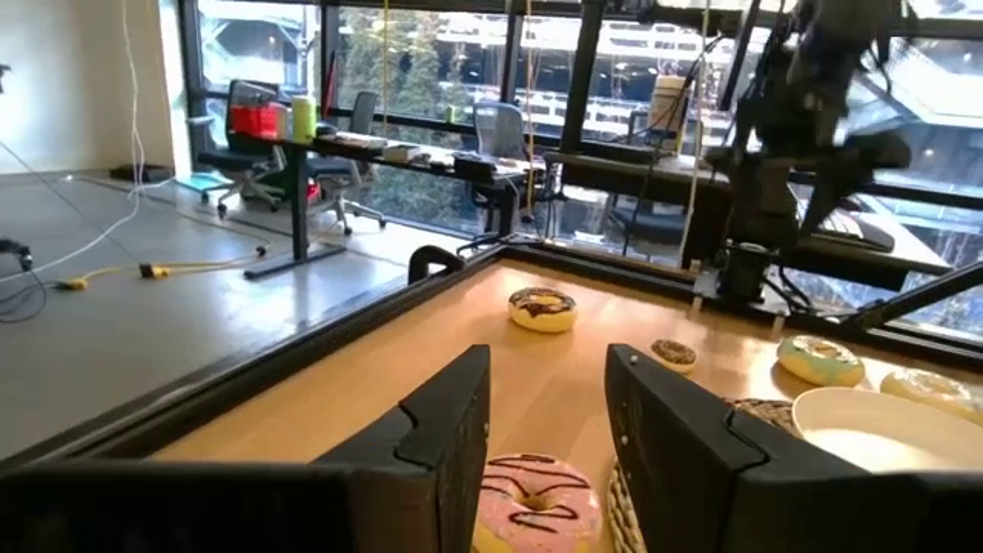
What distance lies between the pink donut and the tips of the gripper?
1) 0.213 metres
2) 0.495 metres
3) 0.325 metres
1) 0.213 metres
